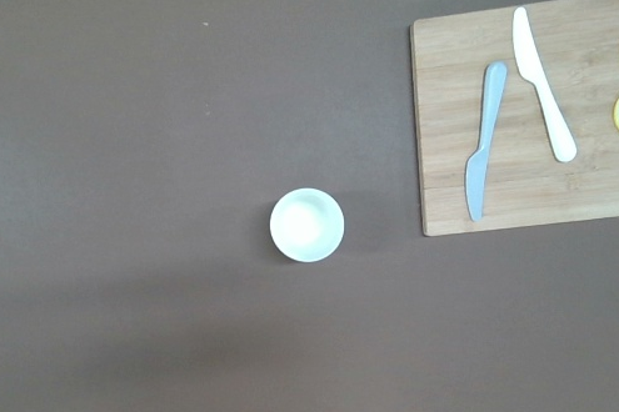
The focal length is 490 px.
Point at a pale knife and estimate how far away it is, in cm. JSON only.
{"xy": [529, 64], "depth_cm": 53.1}
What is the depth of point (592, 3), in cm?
51.9
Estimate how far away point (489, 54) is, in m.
0.532
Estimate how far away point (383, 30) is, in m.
0.541
